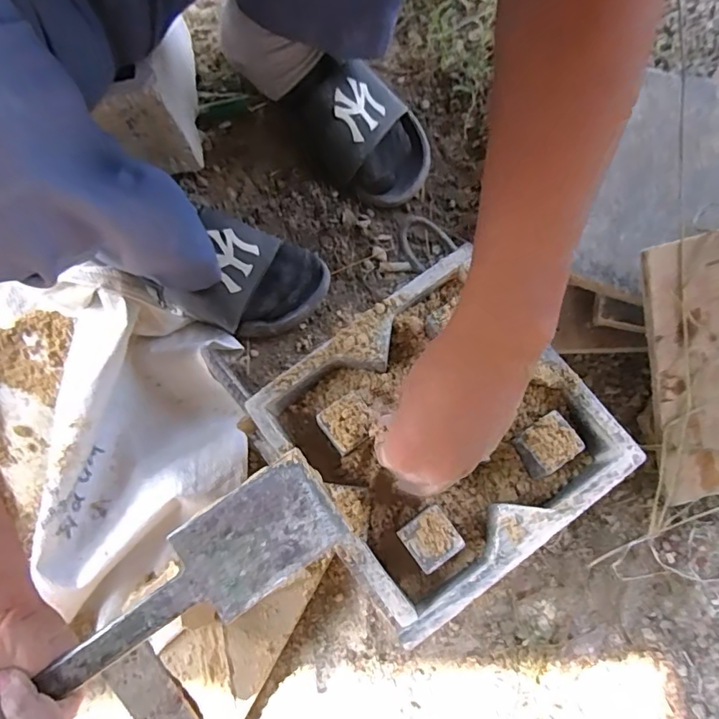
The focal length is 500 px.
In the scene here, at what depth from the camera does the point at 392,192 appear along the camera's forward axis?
59.6cm

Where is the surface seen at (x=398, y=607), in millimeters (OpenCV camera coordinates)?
(30, 186, 352)

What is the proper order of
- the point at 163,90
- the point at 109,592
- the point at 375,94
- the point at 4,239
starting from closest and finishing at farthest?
1. the point at 4,239
2. the point at 109,592
3. the point at 163,90
4. the point at 375,94

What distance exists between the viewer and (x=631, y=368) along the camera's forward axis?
1.745 ft

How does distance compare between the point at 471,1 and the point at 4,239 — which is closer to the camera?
the point at 4,239

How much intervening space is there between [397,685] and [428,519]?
0.208 metres

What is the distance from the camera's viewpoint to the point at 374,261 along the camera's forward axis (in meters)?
0.587

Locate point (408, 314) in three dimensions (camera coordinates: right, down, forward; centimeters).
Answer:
(4.3, -3.5, 43.5)

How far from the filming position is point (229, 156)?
61.8 centimetres

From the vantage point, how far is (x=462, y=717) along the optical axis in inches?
17.30

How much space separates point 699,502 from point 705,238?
0.256 metres

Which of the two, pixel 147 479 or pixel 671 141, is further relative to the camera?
pixel 671 141

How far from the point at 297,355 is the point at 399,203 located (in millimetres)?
215

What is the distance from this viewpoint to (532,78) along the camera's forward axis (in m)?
0.254

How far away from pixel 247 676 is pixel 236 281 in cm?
38.1

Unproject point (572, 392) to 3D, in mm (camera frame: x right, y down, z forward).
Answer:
(171, 29, 394)

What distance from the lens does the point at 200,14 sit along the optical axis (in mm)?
663

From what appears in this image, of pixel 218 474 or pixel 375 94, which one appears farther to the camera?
pixel 375 94

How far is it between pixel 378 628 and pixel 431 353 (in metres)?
0.314

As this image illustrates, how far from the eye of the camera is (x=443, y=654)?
0.456 m

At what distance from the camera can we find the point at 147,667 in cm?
44.2

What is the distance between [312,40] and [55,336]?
15.88 inches

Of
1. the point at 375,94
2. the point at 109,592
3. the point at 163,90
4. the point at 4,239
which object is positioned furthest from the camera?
the point at 375,94
